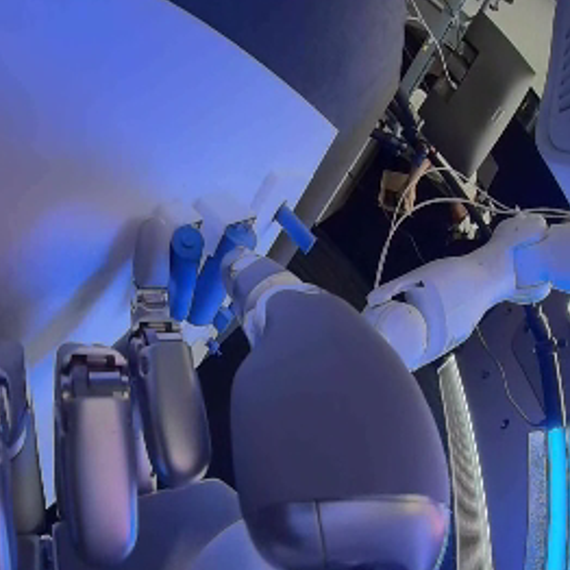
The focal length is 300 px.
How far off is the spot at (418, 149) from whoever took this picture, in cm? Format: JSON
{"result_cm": 75.0}
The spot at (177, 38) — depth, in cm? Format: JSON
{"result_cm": 7.5}
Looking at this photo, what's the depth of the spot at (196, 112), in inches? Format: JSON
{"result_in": 4.1}
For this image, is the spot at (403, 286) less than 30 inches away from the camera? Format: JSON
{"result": true}
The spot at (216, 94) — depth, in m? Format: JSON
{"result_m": 0.109}
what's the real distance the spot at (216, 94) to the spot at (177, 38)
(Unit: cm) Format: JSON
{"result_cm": 3.4}
